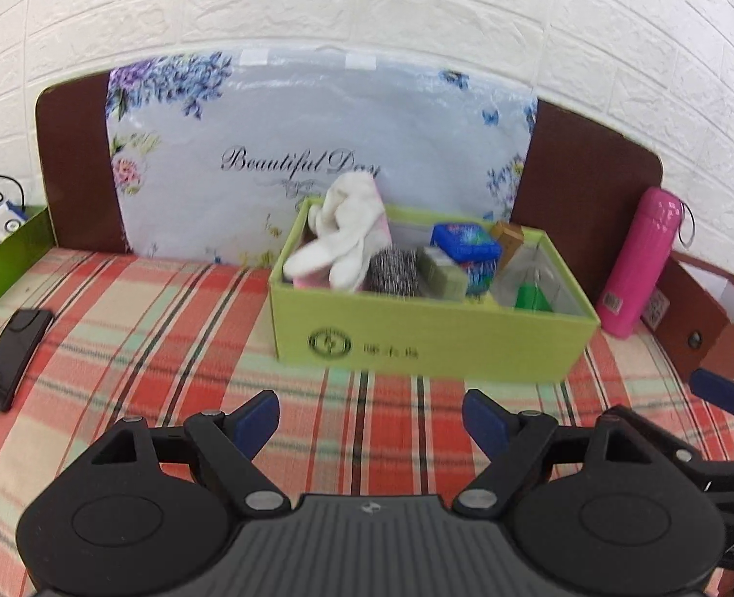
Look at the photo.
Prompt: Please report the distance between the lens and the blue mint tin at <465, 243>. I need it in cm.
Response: 32.0 cm

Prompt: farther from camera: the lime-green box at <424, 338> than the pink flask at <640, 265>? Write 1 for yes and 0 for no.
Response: 0

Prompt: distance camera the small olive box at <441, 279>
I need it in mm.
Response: 296 mm

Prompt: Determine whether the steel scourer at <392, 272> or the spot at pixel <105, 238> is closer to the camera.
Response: the steel scourer at <392, 272>

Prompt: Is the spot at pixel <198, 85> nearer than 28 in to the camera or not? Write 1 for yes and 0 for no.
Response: 1

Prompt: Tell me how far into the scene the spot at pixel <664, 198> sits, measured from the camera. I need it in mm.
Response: 313 mm

